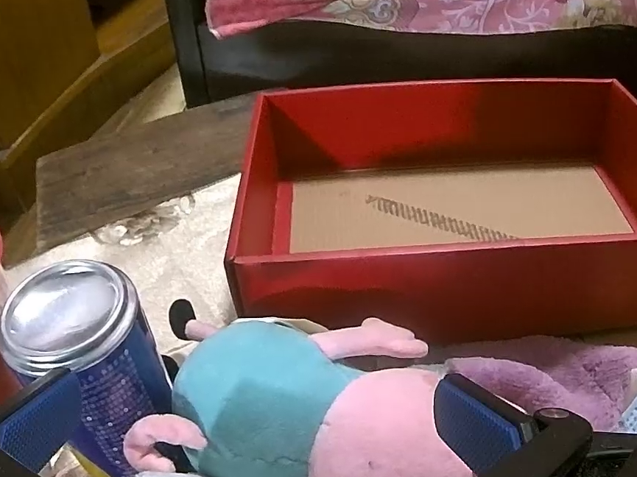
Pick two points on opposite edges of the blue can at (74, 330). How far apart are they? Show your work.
Real size ≈ 6.9 cm
Edges: (32, 275), (142, 417)
Apparent size = √((142 - 32)² + (417 - 275)²) = 180 px
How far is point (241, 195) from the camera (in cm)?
30.0
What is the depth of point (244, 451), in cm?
19.7
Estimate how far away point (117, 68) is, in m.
1.073
